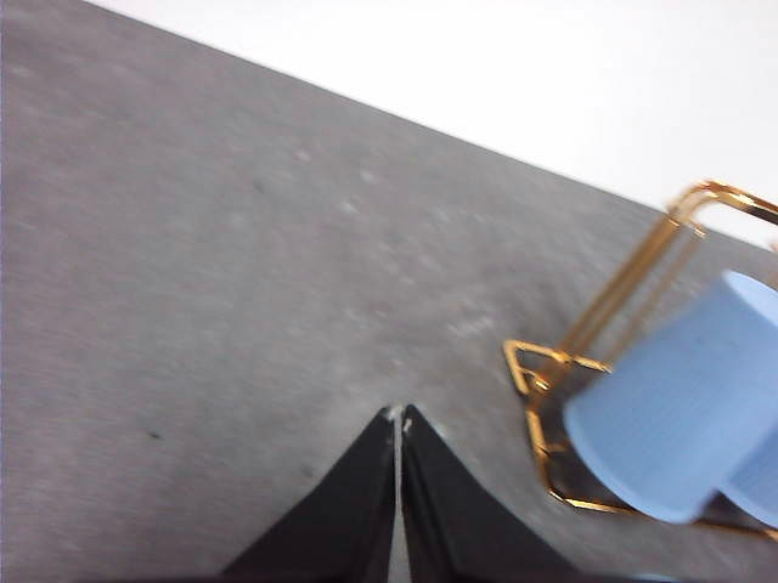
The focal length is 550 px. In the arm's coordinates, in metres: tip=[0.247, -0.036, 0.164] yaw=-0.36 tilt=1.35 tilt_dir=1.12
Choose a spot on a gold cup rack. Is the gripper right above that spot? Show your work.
Gold cup rack: pixel (632, 284)
Spot straight below the gripper: below the picture
Gap right in the picture ≈ 0.146 m
Gap up in the picture ≈ 0.169 m
Picture right, in the arm's axes = (cos(yaw), sin(yaw)) = (cos(-0.36), sin(-0.36)) = (0.936, -0.352)
Picture up, in the arm's axes = (-sin(yaw), cos(yaw)) = (0.352, 0.936)
Move = gap right × picture right + gap up × picture up = 0.146 × (0.936, -0.352) + 0.169 × (0.352, 0.936) = (0.196, 0.107) m
Goal = tip + move = (0.247, -0.036) + (0.196, 0.107) = (0.443, 0.071) m
Length of the move = √(0.196² + 0.107²) = 0.223 m
Lined up (within 0.02 m)? 0.223 ≥ 0.02, so no
